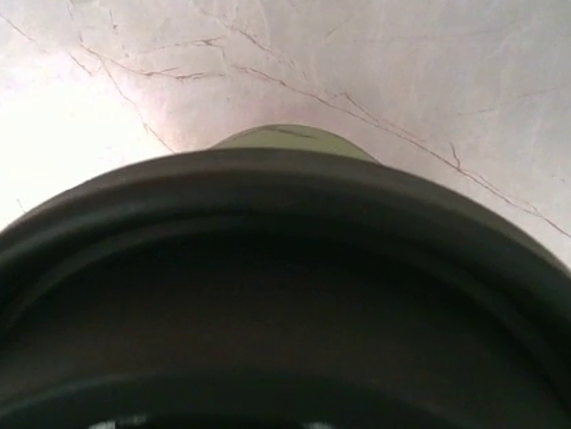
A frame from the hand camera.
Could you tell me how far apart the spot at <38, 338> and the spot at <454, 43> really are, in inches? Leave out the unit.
5.0
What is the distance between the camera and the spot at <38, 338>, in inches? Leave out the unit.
1.9
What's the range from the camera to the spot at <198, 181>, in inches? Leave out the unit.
1.8
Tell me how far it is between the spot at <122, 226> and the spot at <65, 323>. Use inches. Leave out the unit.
0.4
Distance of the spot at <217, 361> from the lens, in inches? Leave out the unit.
1.6
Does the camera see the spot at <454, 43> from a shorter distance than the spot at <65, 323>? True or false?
False.
